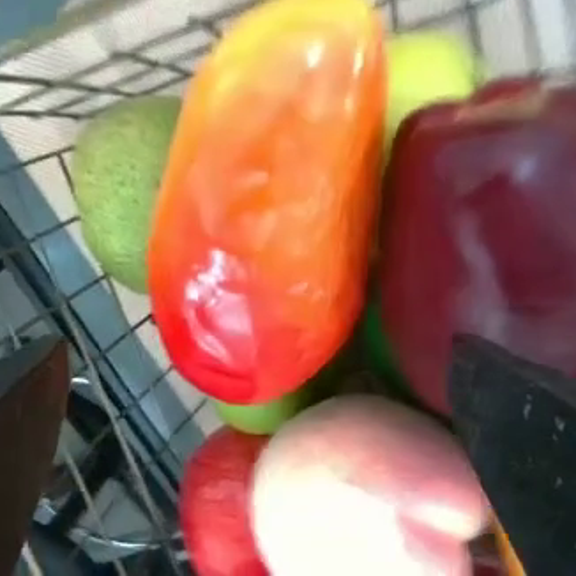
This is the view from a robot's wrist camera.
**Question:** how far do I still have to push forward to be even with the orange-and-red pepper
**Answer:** 34mm

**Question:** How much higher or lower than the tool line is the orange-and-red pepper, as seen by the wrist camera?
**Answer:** up by 21mm

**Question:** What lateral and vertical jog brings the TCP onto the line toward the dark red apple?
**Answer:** right by 56mm, up by 18mm

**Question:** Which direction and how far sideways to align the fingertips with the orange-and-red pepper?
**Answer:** right by 7mm

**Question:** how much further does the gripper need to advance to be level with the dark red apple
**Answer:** 16mm

